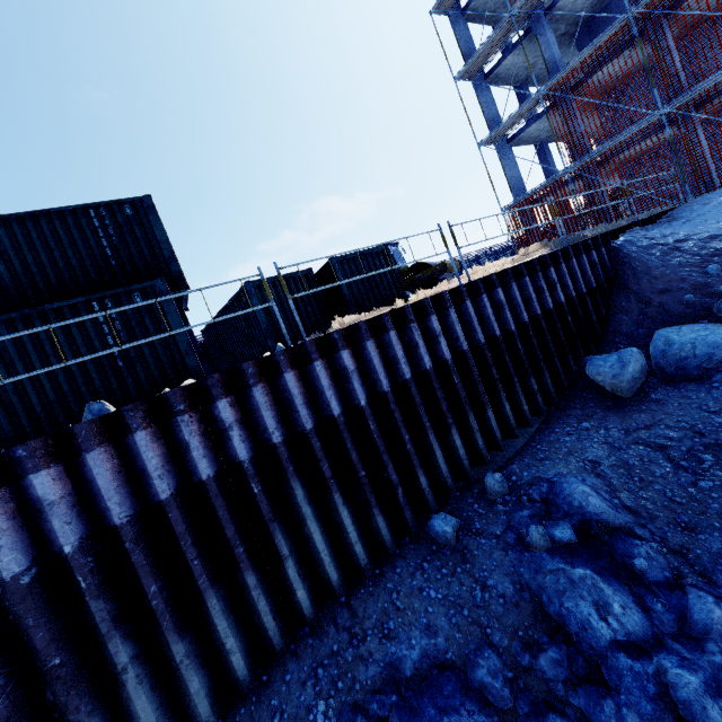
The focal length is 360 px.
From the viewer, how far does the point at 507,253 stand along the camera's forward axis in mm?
28266

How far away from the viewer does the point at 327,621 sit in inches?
199

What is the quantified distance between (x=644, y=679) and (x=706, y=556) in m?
1.84

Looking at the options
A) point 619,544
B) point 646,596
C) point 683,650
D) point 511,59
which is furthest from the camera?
point 511,59

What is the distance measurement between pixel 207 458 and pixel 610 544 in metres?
5.60

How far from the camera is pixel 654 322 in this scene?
8.63 meters

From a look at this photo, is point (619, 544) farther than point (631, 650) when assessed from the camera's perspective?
Yes

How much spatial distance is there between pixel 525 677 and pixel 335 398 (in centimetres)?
409

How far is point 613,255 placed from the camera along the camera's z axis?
991cm

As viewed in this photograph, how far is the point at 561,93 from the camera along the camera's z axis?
17016 millimetres

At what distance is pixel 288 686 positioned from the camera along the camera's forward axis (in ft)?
14.8

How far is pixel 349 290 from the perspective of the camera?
12188mm

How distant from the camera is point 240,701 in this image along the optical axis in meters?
4.50

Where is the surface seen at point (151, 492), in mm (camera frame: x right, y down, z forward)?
(-2566, 1611, 4426)

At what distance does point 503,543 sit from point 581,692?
173cm

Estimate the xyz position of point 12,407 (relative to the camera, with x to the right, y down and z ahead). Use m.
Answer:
(-6.47, 0.87, 6.71)

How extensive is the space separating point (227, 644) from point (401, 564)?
8.36 ft

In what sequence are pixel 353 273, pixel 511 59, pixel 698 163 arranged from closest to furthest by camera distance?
pixel 353 273
pixel 698 163
pixel 511 59

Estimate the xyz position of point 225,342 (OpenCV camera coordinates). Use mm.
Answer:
(-5272, -722, 14000)

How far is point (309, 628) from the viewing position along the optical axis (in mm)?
4992

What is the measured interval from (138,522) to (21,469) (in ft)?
4.34

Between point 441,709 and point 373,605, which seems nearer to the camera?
point 441,709

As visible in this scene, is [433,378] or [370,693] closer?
[370,693]
